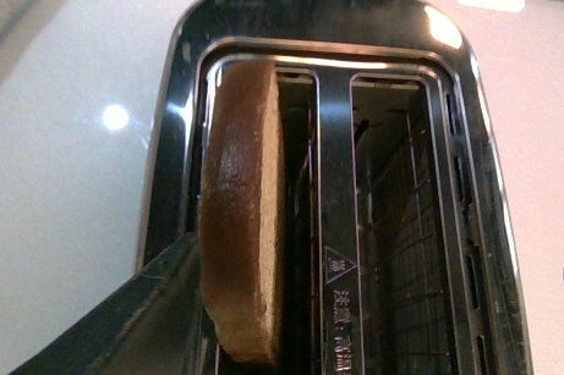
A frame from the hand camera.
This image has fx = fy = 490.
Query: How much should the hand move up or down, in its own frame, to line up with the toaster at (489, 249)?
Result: 8.5 cm down
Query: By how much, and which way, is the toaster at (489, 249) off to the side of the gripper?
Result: 6.0 cm to the right
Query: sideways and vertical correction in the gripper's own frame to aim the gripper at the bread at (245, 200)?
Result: 3.8 cm to the left / 2.2 cm down
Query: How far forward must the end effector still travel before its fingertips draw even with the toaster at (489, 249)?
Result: 9.5 cm
